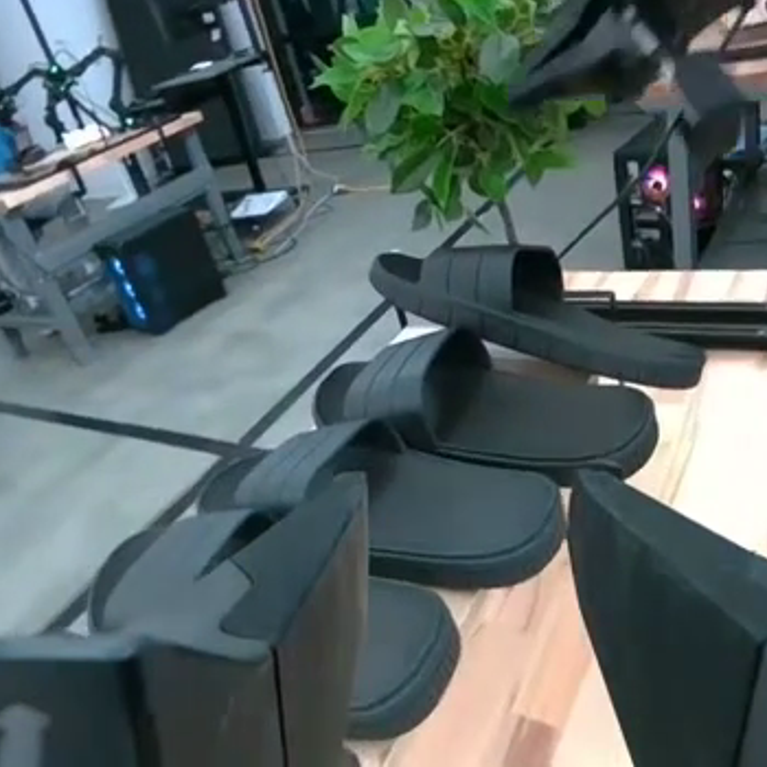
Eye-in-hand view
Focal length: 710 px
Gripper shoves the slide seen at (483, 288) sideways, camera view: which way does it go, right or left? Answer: Right.
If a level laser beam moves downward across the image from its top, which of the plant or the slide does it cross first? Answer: The plant.
